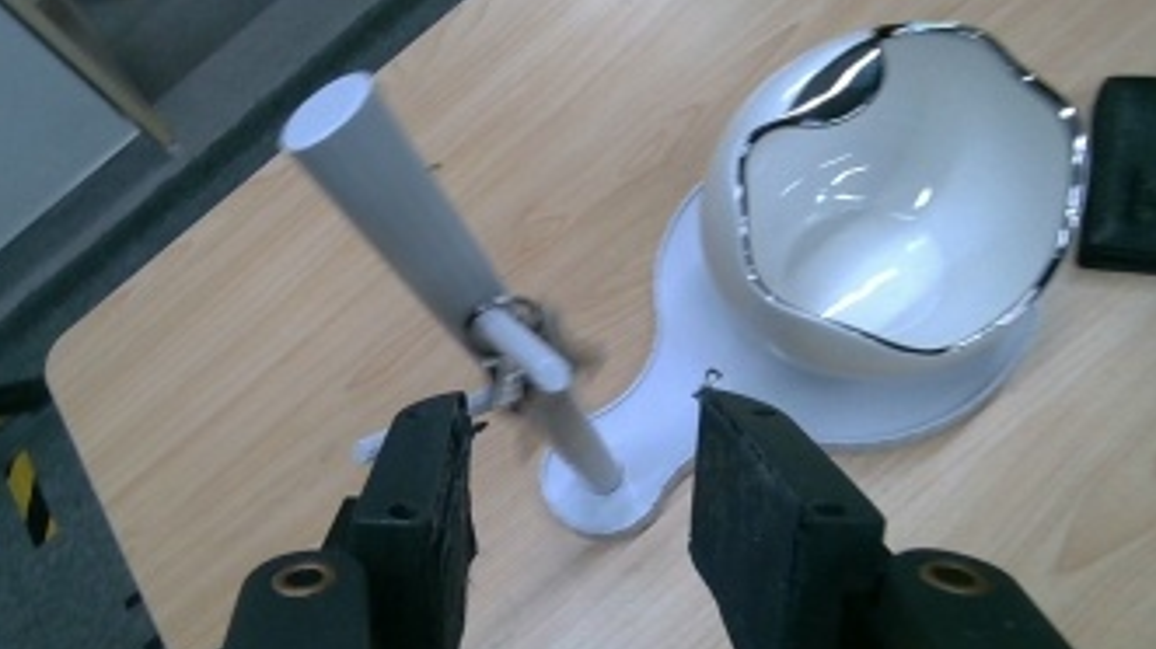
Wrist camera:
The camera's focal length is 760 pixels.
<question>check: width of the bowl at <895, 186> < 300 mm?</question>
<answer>yes</answer>
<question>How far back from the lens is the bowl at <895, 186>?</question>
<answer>13.6 in</answer>
